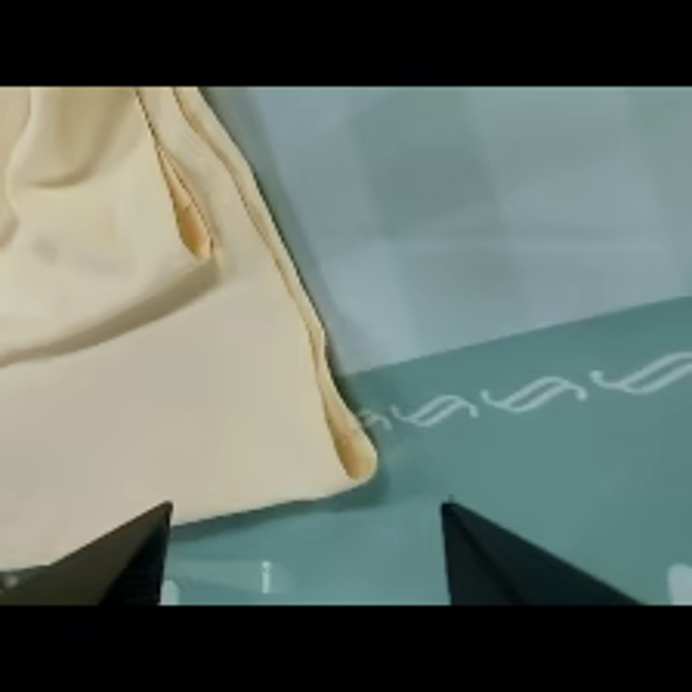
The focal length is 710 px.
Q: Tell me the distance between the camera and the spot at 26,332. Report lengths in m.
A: 0.394m
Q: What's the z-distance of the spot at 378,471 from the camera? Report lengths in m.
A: 0.271m
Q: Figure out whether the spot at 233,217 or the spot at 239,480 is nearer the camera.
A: the spot at 233,217
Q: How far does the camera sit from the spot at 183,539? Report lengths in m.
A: 0.375m
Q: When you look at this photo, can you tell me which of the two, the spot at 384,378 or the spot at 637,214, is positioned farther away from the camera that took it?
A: the spot at 384,378
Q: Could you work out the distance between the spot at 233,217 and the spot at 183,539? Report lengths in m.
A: 0.182m
